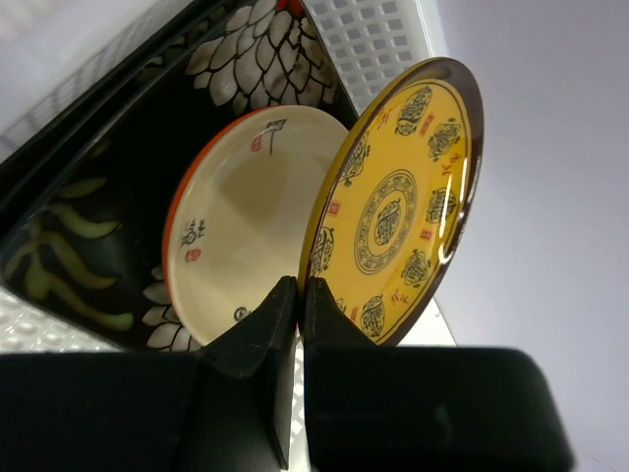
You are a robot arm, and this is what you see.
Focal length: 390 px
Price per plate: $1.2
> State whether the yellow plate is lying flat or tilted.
Tilted
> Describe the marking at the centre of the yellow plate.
It has a dark round emblem enclosed by a decorative ring.
> the depth at the cream round plate seen at (245, 217)? I need it in m.
0.220 m.
> Is the distance from the camera to the spot at (389, 54) greater than the distance to the spot at (459, 155)?
Yep.
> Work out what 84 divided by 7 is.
84 divided by 7 is 12.
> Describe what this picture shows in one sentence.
A dark gripper holds a yellow patterned plate by its edge, next to a cream plate resting on a black tray decorated with flowers.
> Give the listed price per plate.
$1.2
